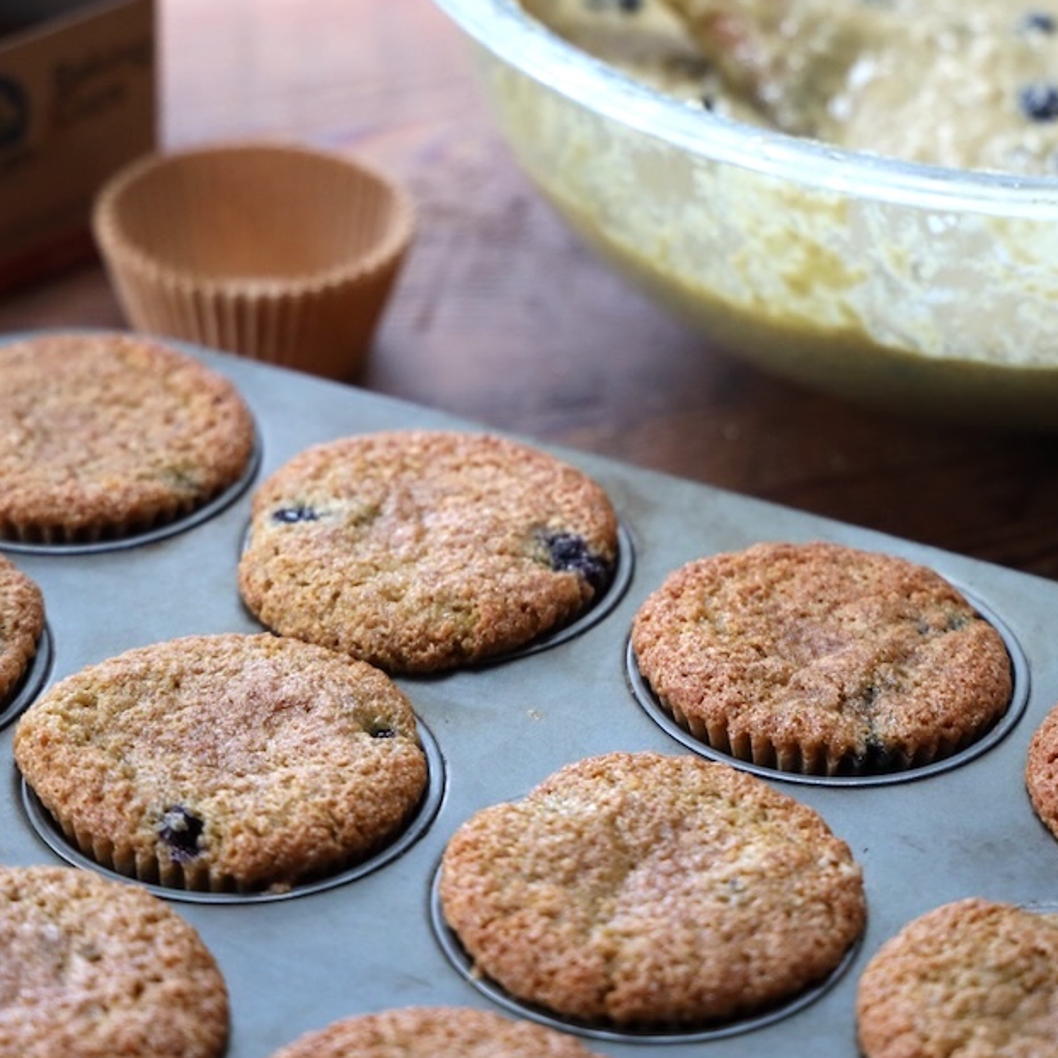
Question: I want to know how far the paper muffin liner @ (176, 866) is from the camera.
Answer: Around 52 centimetres.

